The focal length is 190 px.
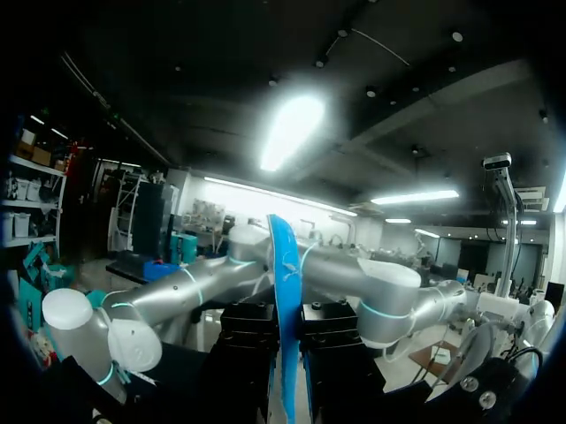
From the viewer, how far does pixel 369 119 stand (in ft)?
7.430

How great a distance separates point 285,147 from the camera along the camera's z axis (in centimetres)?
312.6

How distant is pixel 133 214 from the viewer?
2940mm

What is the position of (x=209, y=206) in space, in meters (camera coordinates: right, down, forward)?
(-2.667, -0.388, 5.890)

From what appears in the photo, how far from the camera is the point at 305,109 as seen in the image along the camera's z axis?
1970mm

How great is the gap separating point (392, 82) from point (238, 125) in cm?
292.7

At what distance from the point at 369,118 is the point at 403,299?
8.880 feet

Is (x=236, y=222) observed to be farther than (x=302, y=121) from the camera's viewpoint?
Yes

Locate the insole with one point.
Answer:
[287,292]

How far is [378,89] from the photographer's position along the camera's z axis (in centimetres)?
176.9

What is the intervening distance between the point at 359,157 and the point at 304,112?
2.090 m

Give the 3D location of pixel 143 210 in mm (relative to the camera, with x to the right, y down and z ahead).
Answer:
(-1407, -69, 1417)

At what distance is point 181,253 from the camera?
5.550ft

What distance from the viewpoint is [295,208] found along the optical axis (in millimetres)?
6196

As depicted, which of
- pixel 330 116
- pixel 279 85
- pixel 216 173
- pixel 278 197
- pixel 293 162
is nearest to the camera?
pixel 279 85

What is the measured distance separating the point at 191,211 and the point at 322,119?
5125mm

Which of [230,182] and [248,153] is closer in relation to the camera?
[248,153]

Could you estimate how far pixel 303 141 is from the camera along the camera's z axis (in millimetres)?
3507
